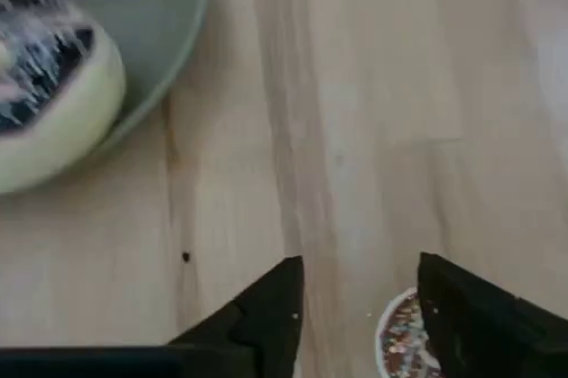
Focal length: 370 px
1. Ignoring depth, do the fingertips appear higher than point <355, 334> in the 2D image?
Yes.
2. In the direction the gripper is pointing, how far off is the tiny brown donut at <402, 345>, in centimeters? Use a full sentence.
Along where the gripper points, the separation between its tips and the tiny brown donut at <402, 345> is 3.5 centimeters.
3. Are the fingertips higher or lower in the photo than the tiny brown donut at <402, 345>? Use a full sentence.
In the photo, the fingertips appear higher than the tiny brown donut at <402, 345>.
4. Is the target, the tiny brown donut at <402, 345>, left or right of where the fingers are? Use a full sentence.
In this image, the tiny brown donut at <402, 345> sits on the gripper's right.
